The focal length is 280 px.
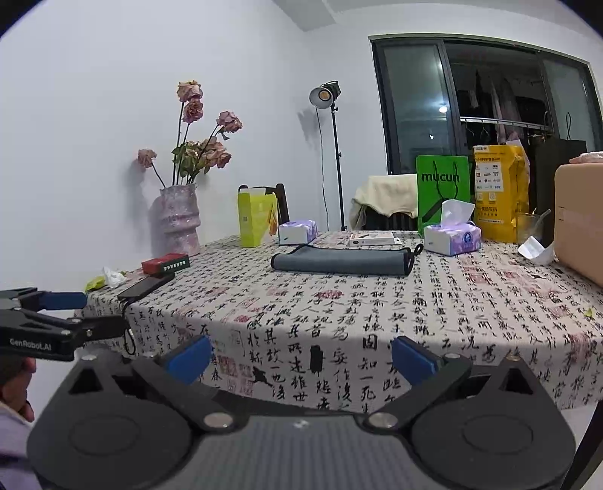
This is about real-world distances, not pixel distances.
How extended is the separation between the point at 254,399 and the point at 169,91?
1074mm

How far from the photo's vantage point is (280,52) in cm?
157.6

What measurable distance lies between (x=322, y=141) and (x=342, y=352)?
6.715 feet

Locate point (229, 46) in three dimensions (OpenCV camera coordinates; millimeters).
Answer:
(-393, -1183, 1090)

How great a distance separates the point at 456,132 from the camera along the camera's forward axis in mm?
1886

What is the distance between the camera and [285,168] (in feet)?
5.767

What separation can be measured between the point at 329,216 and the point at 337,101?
993mm

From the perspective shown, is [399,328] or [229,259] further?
[229,259]

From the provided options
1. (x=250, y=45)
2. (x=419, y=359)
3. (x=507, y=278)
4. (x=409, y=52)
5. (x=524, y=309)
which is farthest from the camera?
(x=409, y=52)

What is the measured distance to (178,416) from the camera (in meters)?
0.053

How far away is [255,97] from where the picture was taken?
137.1 centimetres

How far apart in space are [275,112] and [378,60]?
1234 millimetres

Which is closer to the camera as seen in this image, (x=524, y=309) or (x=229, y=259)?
(x=524, y=309)

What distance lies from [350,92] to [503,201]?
1837 millimetres

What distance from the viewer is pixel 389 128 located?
208.1cm

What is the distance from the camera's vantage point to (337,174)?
2090 mm

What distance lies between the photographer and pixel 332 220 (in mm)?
2177

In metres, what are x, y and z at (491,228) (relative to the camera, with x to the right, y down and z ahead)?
(0.598, -0.134, 0.743)

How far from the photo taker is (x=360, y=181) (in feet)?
7.053

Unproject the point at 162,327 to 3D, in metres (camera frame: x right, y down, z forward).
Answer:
(-0.251, 0.100, 0.447)

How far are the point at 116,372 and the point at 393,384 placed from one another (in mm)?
316

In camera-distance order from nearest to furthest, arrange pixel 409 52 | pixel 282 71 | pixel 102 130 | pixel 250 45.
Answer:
pixel 102 130, pixel 250 45, pixel 282 71, pixel 409 52
